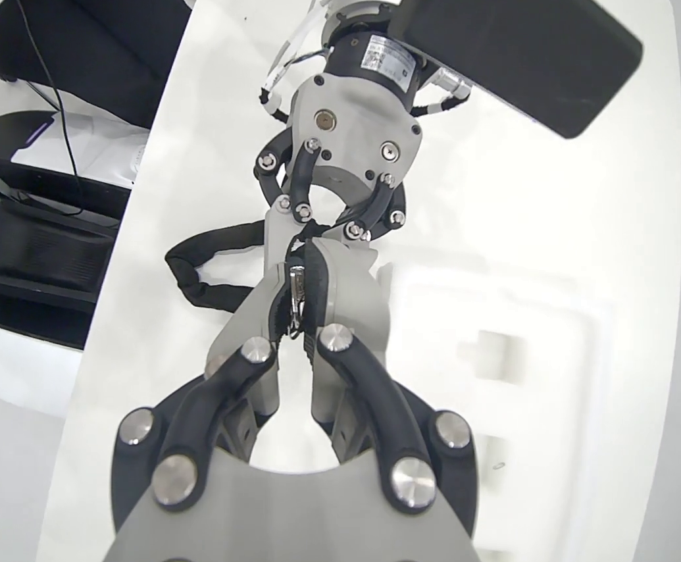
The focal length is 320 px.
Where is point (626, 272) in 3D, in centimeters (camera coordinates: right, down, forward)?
(29.7, -0.9, 33.6)

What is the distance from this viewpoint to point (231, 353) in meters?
0.084

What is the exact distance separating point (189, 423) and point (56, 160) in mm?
726

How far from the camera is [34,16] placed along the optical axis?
37.5 cm

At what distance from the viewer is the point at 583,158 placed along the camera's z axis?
344 millimetres

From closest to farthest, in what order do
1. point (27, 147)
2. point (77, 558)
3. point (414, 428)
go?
point (414, 428) < point (77, 558) < point (27, 147)

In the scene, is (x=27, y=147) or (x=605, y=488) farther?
(x=27, y=147)

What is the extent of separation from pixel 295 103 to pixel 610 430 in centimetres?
41.3

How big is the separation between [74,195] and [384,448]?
0.787 meters

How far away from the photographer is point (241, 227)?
299 millimetres

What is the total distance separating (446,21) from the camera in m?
0.077

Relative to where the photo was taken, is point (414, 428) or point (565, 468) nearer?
point (414, 428)

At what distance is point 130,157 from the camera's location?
526mm

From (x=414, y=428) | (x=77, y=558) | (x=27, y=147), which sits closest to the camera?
(x=414, y=428)

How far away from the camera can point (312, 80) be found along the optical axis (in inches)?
6.14

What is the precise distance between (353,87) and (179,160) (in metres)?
0.242

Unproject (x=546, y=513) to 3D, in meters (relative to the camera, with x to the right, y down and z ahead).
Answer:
(0.176, 0.199, 0.278)

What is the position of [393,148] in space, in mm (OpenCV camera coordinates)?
(28, -73, 172)

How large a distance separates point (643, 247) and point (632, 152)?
0.109 meters

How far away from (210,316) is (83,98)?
53.9 cm

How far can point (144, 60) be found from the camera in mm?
507

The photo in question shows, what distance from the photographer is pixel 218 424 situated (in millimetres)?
68

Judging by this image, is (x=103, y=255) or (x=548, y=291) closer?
(x=548, y=291)
